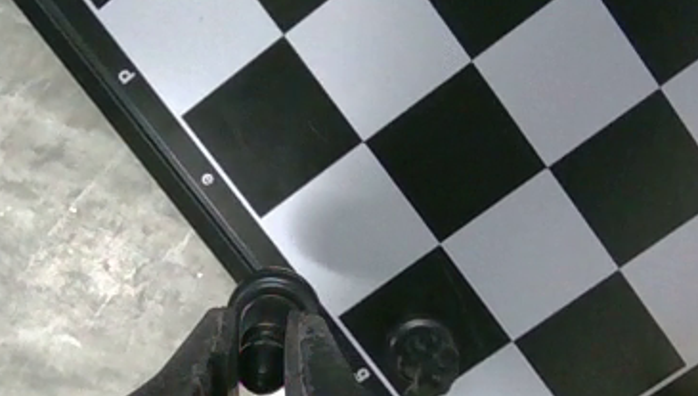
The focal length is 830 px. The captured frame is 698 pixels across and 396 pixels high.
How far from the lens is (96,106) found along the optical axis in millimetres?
217

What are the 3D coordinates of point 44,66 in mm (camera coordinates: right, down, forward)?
(-80, -35, 215)

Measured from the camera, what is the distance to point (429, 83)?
20.0 centimetres

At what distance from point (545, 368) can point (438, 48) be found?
0.085 metres

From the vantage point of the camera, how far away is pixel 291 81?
19.9cm

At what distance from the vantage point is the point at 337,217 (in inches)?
8.09

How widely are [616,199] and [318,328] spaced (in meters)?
0.098

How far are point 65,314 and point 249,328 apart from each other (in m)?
0.098

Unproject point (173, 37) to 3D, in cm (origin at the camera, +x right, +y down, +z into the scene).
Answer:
(-4.2, -3.8, 19.7)

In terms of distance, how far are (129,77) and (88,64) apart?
0.010 m

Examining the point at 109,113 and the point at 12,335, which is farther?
the point at 12,335

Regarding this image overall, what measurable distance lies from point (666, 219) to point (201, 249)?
119 millimetres

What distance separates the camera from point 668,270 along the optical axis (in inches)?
8.22

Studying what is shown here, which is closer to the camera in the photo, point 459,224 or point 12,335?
point 459,224

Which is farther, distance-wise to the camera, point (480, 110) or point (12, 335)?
point (12, 335)

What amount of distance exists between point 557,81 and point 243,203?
81 mm

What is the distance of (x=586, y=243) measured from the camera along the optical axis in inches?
8.16

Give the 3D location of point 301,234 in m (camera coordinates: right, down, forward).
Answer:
(-0.012, 0.009, 0.206)

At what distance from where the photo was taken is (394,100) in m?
0.201

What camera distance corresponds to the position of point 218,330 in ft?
0.460

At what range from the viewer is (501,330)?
211 millimetres
